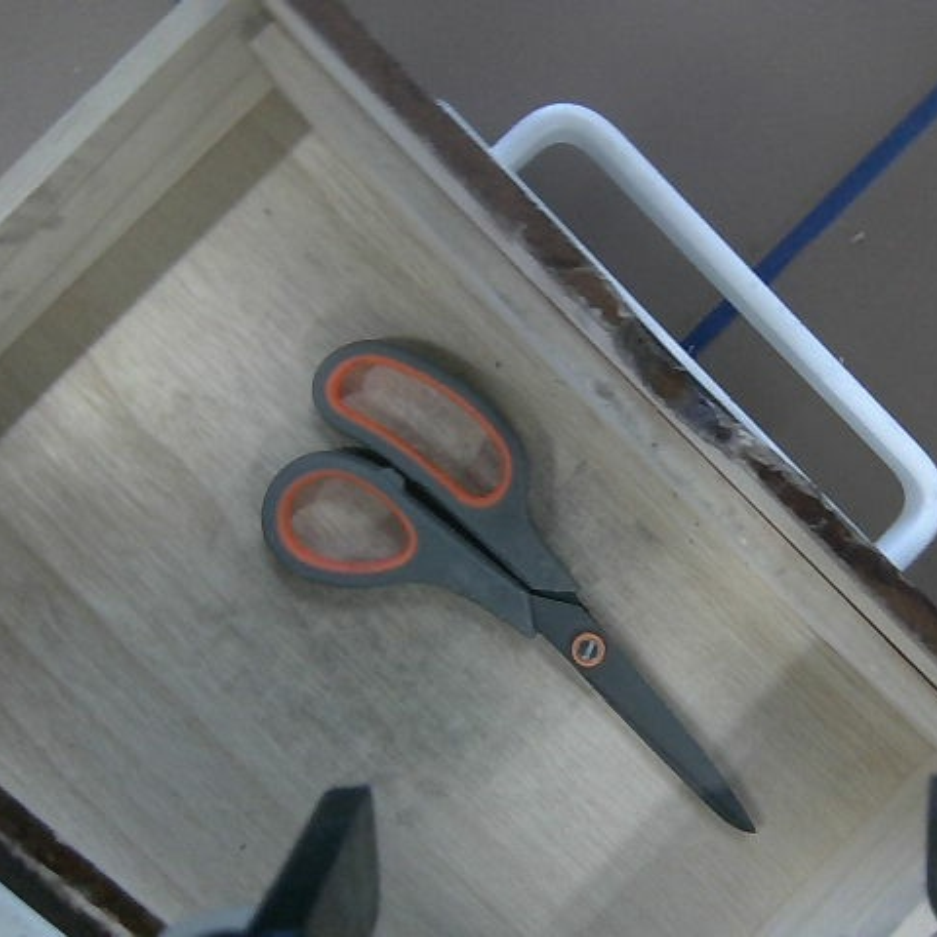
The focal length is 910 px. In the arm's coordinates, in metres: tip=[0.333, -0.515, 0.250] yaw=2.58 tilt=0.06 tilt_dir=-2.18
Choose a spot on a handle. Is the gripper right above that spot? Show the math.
Handle: pixel (555, 125)
Where the gripper would land: (618, 638)
Offset right in the image ≈ -0.015 m
Offset up in the image ≈ 0.148 m
Image right, in the arm's axes = (cos(yaw), sin(yaw)) = (cos(2.58), sin(2.58)) = (-0.846, 0.533)
Image up, in the arm's axes = (-sin(yaw), cos(yaw)) = (-0.533, -0.846)
Move = offset right × image right + offset up × image up = -0.015 × (-0.846, 0.533) + 0.148 × (-0.533, -0.846) = (-0.066, -0.133) m
Target = tip + move = (0.333, -0.515) + (-0.066, -0.133) = (0.267, -0.648) m
Length of the move = √((-0.066)² + (-0.133)²) = 0.148 m
Lined up (within 0.02 m)? 0.148 ≥ 0.02, so no
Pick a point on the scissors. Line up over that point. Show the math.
Scissors: pixel (420, 506)
Where the gripper would land: (618, 638)
Offset right in the image ≈ -0.060 m
Offset up in the image ≈ 0.044 m
Image right, in the arm's axes = (cos(yaw), sin(yaw)) = (cos(2.58), sin(2.58)) = (-0.846, 0.533)
Image up, in the arm's axes = (-sin(yaw), cos(yaw)) = (-0.533, -0.846)
Move = offset right × image right + offset up × image up = -0.060 × (-0.846, 0.533) + 0.044 × (-0.533, -0.846) = (0.027, -0.069) m
Target = tip + move = (0.333, -0.515) + (0.027, -0.069) = (0.360, -0.584) m
Length of the move = √(0.027² + (-0.069)²) = 0.074 m
Lined up before the move (within 0.02 m)? 0.074 ≥ 0.02, so no
